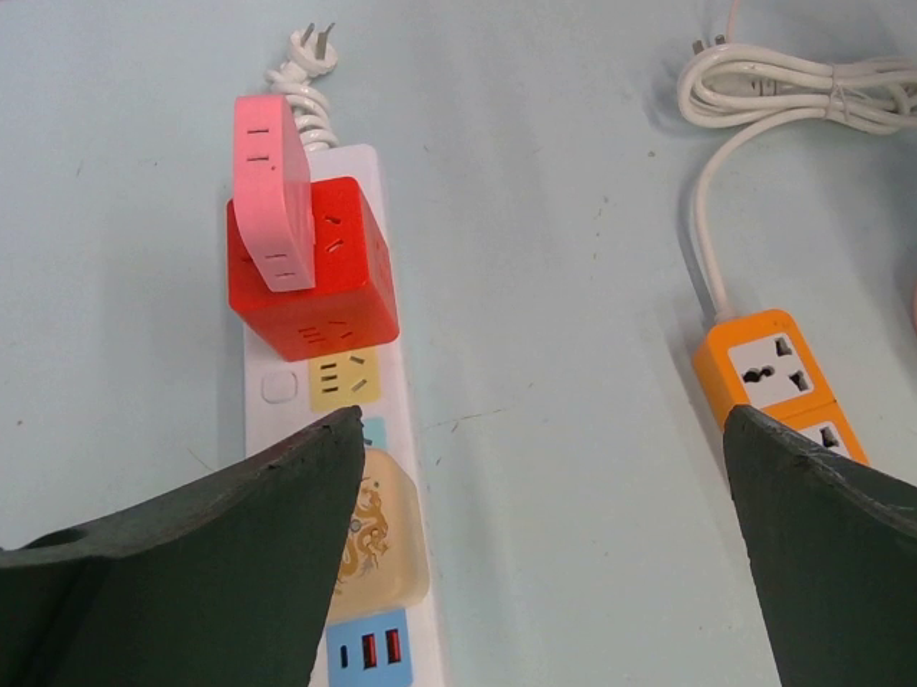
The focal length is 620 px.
Q1. Which way, right or left, should the robot turn its wrist to bring the white power strip to the middle of the picture?
A1. Left

Q2. Ranked by vertical place in the image, with rank 1 nearest the top edge, which of the white power strip or the pink plug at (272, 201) has the higher-numbered rank?
A2. The white power strip

Q3. In normalised coordinates running from -1 at the left edge to +1 at the right edge, is the pink plug's horizontal coordinate positive or negative?
A3. Negative

Q4. Does dragging the pink plug leftward take it away from the middle of the image?
A4. Yes

